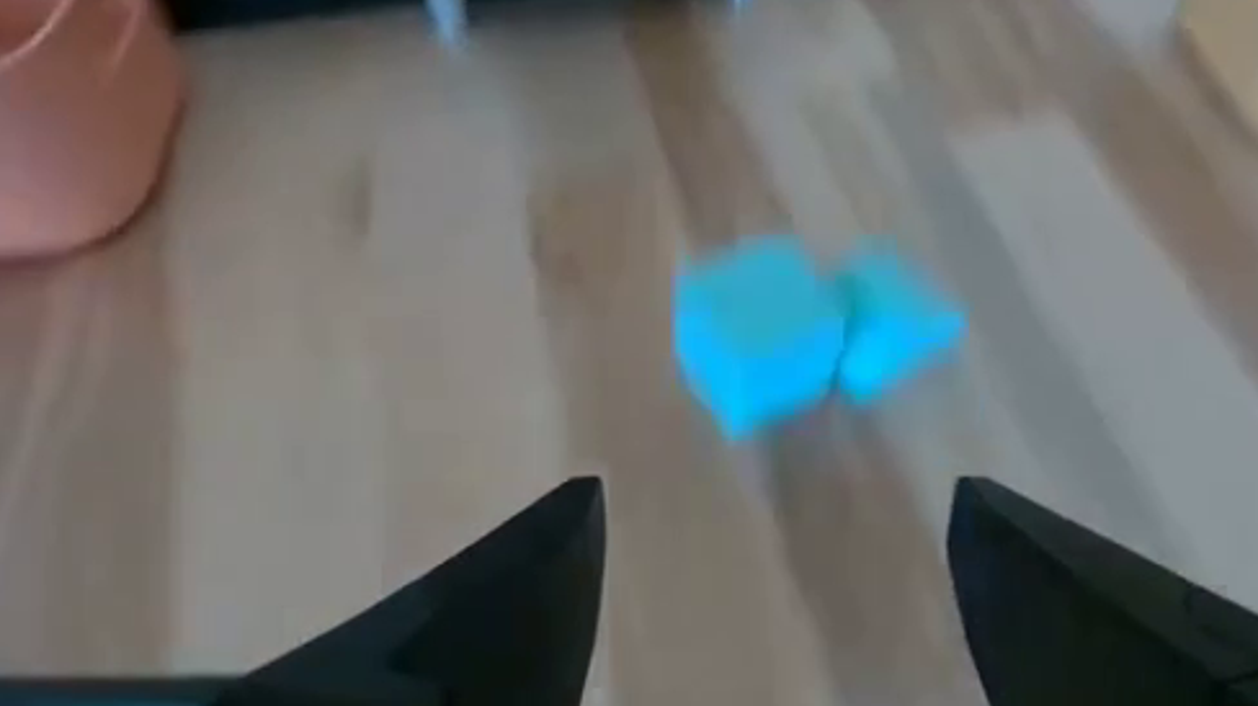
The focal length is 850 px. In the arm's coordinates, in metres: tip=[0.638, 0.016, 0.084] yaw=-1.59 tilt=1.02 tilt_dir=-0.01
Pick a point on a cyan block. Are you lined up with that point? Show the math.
Cyan block: at (756, 307)
Where the gripper would land if it went straight down: (760, 691)
Offset right in the image ~ 0.001 m
Offset up in the image ~ 0.076 m
Image right, in the arm's axes = (cos(yaw), sin(yaw)) = (cos(-1.59), sin(-1.59)) = (-0.019, -1.000)
Image up, in the arm's axes = (-sin(yaw), cos(yaw)) = (1.000, -0.019)
Move = offset right * image right + offset up * image up = 0.001 * (-0.019, -1.000) + 0.076 * (1.000, -0.019) = (0.076, -0.002) m
New position = tip + move = (0.638, 0.016) + (0.076, -0.002) = (0.714, 0.014) m
Length of the move = sqrt(0.076**2 + (-0.002)**2) = 0.076 m
Lined up (within 0.02 m)? 0.076 >= 0.02, so no
